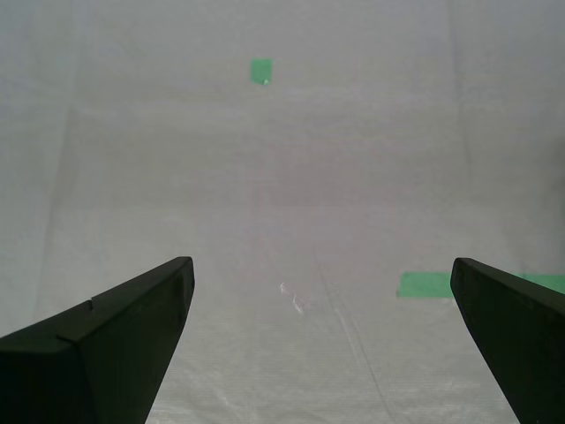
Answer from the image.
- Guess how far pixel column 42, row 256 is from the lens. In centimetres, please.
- 26.8 centimeters
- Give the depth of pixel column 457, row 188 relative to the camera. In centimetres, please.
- 27.1 centimeters
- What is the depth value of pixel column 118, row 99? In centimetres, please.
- 29.6 centimeters
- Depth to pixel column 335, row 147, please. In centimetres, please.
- 28.0 centimeters
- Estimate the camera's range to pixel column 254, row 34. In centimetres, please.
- 30.7 centimeters
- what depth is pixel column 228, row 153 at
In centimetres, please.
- 28.1 centimeters
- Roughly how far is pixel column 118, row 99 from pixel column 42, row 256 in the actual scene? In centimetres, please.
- 14.3 centimeters
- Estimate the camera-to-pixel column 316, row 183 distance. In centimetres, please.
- 27.4 centimeters
